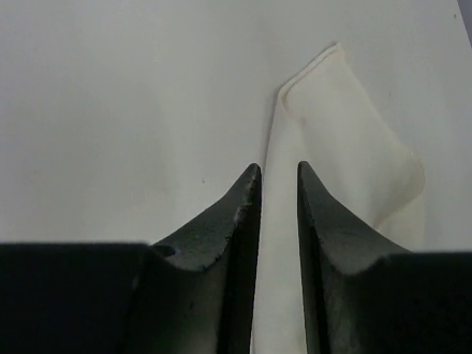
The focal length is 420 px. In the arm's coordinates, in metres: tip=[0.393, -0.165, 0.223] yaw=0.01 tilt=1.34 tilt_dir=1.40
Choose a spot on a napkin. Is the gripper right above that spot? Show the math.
Napkin: pixel (343, 138)
Where the gripper would land: (105, 233)
Gap right in the image ≈ 0.247 m
Gap up in the image ≈ 0.126 m
Image right, in the arm's axes = (cos(yaw), sin(yaw)) = (cos(0.01), sin(0.01)) = (1.000, 0.010)
Image up, in the arm's axes = (-sin(yaw), cos(yaw)) = (-0.010, 1.000)
Move = gap right × image right + gap up × image up = 0.247 × (1.000, 0.010) + 0.126 × (-0.010, 1.000) = (0.246, 0.128) m
Target = tip + move = (0.393, -0.165) + (0.246, 0.128) = (0.639, -0.037) m
Distance to move = √(0.246² + 0.128²) = 0.277 m
Lined up (within 0.02 m)? 0.277 ≥ 0.02, so no
